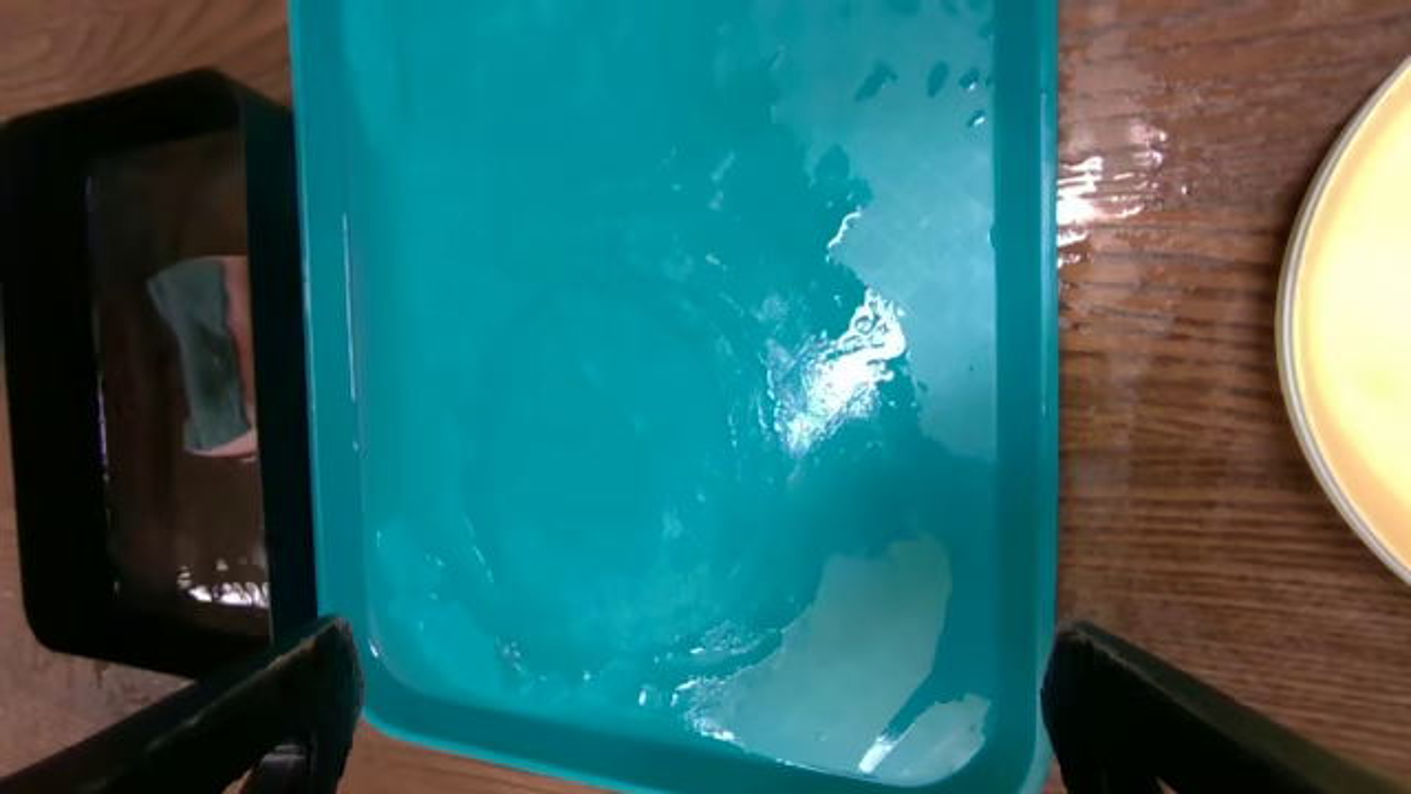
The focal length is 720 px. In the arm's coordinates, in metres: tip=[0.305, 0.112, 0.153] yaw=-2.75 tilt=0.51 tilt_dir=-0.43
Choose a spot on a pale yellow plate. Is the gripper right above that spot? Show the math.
Pale yellow plate: at (1363, 309)
Going straight down, the gripper lands at: (865, 471)
Offset right in the image ~ 0.130 m
Offset up in the image ~ 0.052 m
Image right, in the arm's axes = (cos(yaw), sin(yaw)) = (cos(-2.75), sin(-2.75)) = (-0.924, -0.382)
Image up, in the arm's axes = (-sin(yaw), cos(yaw)) = (0.382, -0.924)
Move = offset right * image right + offset up * image up = 0.130 * (-0.924, -0.382) + 0.052 * (0.382, -0.924) = (-0.100, -0.098) m
Target = tip + move = (0.305, 0.112) + (-0.100, -0.098) = (0.205, 0.014) m
Length of the move = sqrt((-0.100)**2 + (-0.098)**2) = 0.140 m
Lined up (within 0.02 m)? 0.140 >= 0.02, so no
